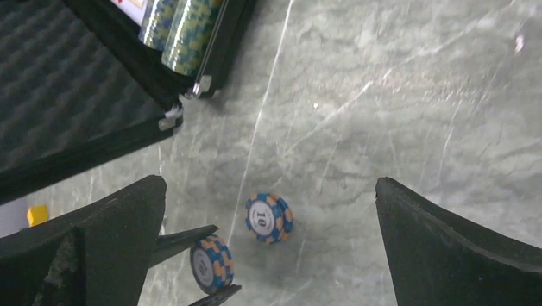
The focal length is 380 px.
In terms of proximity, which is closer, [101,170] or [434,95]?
[434,95]

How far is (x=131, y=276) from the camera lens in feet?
0.39

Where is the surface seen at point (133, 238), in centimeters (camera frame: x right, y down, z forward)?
(-4.3, 2.7, 12.0)

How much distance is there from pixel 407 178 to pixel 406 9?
0.336ft

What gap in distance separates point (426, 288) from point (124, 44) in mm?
352

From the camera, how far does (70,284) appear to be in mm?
87

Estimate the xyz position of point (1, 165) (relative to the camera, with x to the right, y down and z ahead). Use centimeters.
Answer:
(-18.8, 0.8, 26.5)

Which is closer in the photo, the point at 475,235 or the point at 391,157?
the point at 475,235

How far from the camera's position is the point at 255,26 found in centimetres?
30.1

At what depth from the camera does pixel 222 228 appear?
0.36 meters

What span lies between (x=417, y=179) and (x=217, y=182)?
189mm

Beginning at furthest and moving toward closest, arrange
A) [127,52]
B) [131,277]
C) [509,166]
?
[127,52], [509,166], [131,277]

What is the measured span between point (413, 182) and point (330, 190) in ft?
0.20

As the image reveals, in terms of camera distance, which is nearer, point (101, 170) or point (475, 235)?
point (475, 235)

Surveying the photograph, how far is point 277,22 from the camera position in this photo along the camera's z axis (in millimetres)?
286

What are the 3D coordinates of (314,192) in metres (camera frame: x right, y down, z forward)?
(0.032, 0.029, 0.279)

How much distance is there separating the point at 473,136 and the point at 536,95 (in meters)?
0.04

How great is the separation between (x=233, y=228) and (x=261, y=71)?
0.472 ft

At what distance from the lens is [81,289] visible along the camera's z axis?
91mm

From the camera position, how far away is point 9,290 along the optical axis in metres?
0.07

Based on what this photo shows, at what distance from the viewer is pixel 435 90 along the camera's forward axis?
21.2 centimetres

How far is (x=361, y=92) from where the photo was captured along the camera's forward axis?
244 mm

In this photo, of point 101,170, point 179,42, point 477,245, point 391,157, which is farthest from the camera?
point 101,170
